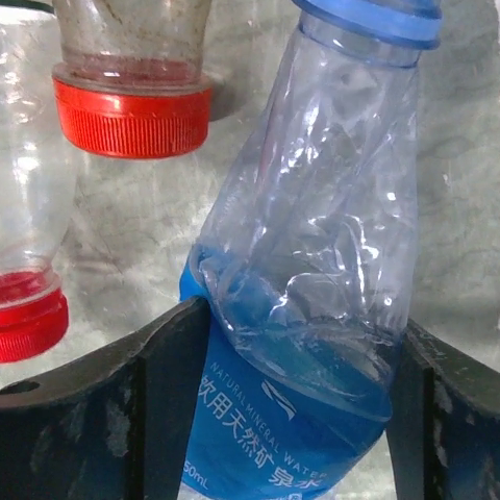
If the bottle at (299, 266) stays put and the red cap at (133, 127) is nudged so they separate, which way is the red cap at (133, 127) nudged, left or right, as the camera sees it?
Left
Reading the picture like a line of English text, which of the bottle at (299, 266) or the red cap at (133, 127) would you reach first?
The red cap
